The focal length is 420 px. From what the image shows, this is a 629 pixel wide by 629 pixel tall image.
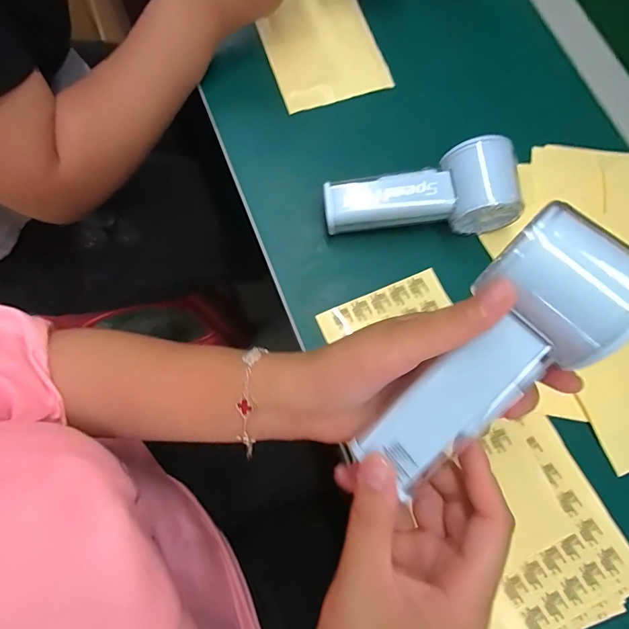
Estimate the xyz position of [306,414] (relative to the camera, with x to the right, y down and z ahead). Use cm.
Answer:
(-0.4, 5.3, 21.9)

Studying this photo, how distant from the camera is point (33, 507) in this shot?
19.6cm

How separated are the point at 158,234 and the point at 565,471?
480 millimetres

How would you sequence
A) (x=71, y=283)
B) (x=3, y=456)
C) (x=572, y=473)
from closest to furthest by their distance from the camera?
(x=3, y=456)
(x=572, y=473)
(x=71, y=283)

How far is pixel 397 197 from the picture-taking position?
1.070 feet

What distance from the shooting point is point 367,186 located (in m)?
0.332

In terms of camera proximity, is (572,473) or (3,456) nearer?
(3,456)

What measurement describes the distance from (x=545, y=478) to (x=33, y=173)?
452mm

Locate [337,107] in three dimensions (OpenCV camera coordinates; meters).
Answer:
(0.022, -0.194, 0.390)

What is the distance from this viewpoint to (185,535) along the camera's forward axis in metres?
0.359

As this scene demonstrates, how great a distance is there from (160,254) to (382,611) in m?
0.459

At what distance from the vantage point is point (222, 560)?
1.220 ft

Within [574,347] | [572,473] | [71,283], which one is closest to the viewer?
[574,347]

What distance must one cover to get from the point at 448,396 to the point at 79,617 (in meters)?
0.197

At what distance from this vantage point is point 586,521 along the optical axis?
0.295 meters

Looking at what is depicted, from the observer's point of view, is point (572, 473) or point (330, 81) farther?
point (330, 81)

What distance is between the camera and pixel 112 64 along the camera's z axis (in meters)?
0.345

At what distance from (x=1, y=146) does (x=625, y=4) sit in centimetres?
86.4

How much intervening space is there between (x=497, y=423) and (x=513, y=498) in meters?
0.053

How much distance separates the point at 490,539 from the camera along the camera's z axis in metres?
0.185

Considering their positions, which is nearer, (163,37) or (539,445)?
(539,445)

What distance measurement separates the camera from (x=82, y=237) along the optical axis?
0.475 meters

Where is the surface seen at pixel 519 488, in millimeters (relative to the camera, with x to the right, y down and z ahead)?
(149, 126, 301)
